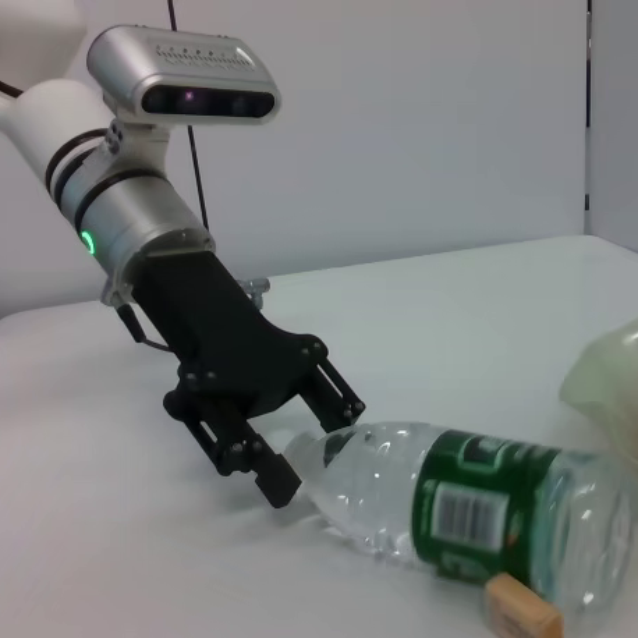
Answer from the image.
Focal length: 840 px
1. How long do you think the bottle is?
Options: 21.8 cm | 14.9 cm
14.9 cm
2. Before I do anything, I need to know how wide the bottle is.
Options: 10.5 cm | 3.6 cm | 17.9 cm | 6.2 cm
6.2 cm
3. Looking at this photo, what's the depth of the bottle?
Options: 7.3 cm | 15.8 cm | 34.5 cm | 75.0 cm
34.5 cm
